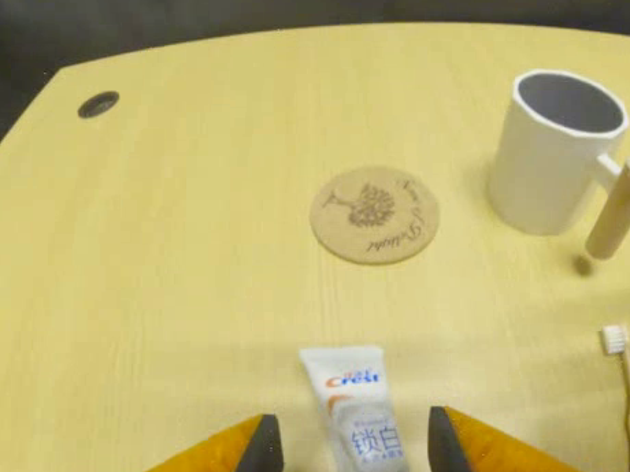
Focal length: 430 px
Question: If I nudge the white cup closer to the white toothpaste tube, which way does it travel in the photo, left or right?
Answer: left

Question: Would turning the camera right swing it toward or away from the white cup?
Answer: toward

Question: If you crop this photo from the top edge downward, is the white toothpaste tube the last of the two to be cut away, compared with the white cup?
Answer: yes

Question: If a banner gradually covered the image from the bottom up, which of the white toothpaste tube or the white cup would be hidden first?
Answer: the white toothpaste tube

